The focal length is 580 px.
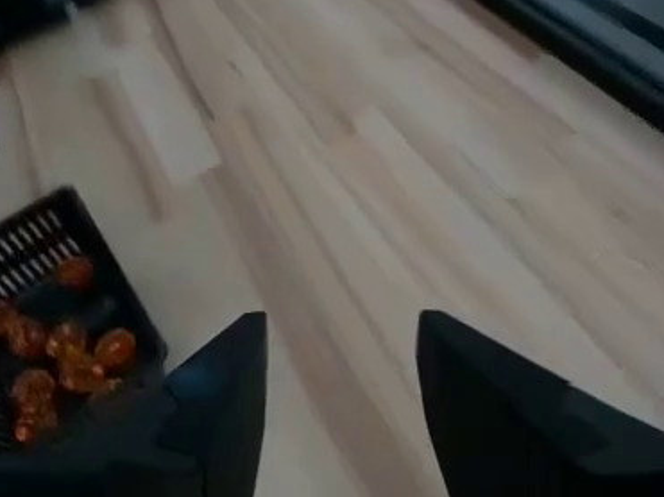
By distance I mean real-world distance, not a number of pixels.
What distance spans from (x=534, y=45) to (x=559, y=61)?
2.5 centimetres

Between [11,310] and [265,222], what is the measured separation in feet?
0.564

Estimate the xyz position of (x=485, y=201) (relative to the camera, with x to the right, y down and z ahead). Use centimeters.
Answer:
(9.6, -3.0, 37.5)

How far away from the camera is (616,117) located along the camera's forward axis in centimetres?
40.4

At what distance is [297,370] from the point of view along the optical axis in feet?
1.054

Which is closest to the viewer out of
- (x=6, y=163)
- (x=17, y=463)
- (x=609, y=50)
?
(x=17, y=463)

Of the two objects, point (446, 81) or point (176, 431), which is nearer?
point (176, 431)

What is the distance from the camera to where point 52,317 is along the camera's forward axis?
35.7 centimetres

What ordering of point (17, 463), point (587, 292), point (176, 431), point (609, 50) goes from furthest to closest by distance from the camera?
point (609, 50) > point (587, 292) > point (176, 431) > point (17, 463)

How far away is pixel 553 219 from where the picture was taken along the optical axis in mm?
361

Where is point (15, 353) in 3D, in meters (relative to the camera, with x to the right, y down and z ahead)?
(-0.195, 0.065, 0.341)

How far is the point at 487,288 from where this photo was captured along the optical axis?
1.110 feet

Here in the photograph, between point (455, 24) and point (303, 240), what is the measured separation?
9.68 inches

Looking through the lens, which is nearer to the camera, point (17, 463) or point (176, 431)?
point (17, 463)

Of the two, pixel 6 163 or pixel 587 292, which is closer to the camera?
pixel 587 292

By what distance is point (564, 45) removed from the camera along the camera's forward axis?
436mm

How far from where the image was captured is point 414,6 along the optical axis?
0.510m

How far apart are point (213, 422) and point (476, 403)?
0.120ft

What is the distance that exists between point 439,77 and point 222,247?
21.3cm

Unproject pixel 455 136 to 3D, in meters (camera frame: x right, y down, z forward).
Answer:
(0.085, -0.078, 0.412)

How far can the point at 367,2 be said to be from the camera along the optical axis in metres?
0.524

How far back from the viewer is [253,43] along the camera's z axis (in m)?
0.511
